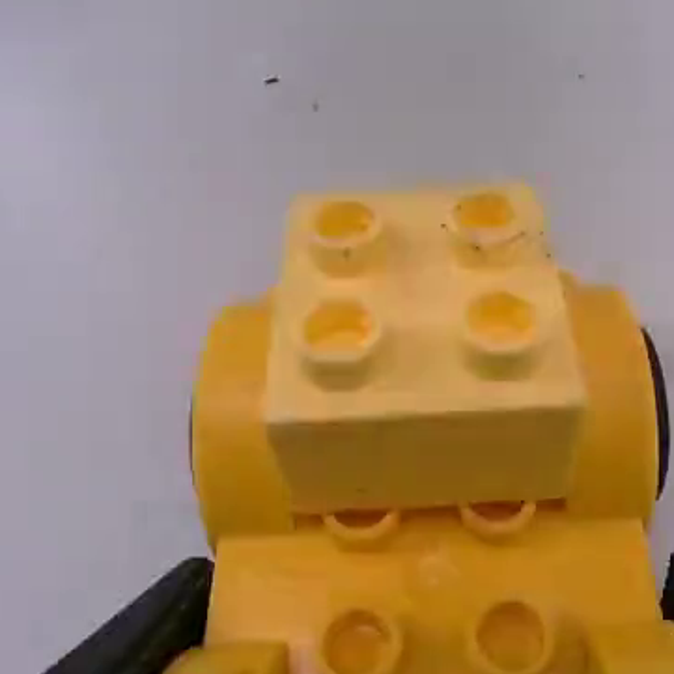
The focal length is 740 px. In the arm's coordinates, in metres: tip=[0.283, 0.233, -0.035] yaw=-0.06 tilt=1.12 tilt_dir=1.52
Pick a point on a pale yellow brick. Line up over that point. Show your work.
Pale yellow brick: at (422, 282)
Spot straight below the gripper: (453, 598)
Gap right in the picture: about -0.002 m
Gap up in the picture: about 0.025 m
Picture right, in the arm's axes = (cos(yaw), sin(yaw)) = (cos(-0.06), sin(-0.06)) = (0.998, -0.060)
Picture up, in the arm's axes = (-sin(yaw), cos(yaw)) = (0.060, 0.998)
Move = gap right * picture right + gap up * picture up = -0.002 * (0.998, -0.060) + 0.025 * (0.060, 0.998) = (0.000, 0.025) m
Goal = tip + move = (0.283, 0.233) + (0.000, 0.025) = (0.283, 0.258) m
Distance to move = sqrt(0.000^2 + 0.025^2) = 0.025 m
Lined up before moving (within 0.02 m)? 0.025 >= 0.02, so no
